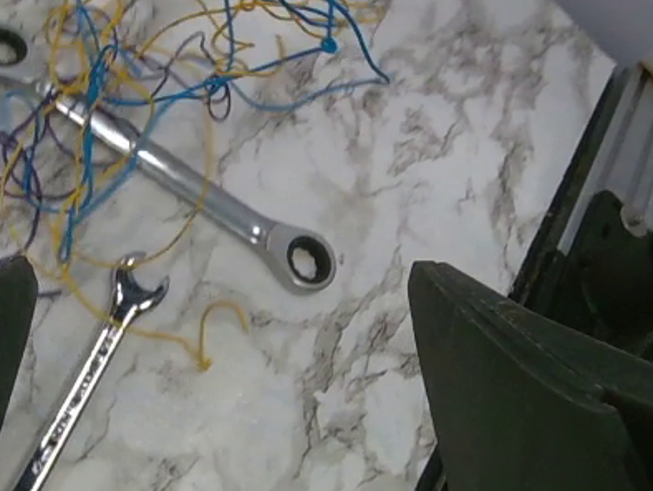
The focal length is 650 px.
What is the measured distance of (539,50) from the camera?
1.968 feet

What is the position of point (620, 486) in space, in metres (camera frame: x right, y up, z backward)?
(0.032, -0.026, -0.077)

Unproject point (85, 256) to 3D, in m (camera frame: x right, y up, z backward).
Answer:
(-0.118, -0.005, -0.309)

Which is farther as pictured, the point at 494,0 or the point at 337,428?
the point at 494,0

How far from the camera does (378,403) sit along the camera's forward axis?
37.1 cm

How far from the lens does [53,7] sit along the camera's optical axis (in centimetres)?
34.7

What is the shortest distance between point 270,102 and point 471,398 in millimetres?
314

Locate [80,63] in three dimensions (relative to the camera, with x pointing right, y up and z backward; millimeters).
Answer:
(-137, 101, -343)

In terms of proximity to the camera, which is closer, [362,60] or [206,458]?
[206,458]

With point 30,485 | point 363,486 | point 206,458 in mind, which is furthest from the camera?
point 363,486

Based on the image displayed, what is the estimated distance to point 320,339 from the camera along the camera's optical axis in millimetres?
365

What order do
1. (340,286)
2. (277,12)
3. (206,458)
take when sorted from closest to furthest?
(206,458)
(340,286)
(277,12)

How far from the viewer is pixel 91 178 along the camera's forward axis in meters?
0.324

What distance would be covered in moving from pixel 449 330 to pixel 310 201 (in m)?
0.266

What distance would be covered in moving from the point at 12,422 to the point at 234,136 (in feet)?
0.648

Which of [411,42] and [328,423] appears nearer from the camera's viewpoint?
[328,423]

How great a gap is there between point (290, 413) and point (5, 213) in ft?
0.570

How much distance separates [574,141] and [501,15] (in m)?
0.130

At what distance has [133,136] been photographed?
33.8 cm

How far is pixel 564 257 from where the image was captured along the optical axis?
50.5 centimetres

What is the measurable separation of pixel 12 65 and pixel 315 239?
0.188 metres

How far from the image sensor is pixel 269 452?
0.326 m

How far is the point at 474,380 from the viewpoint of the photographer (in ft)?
0.397
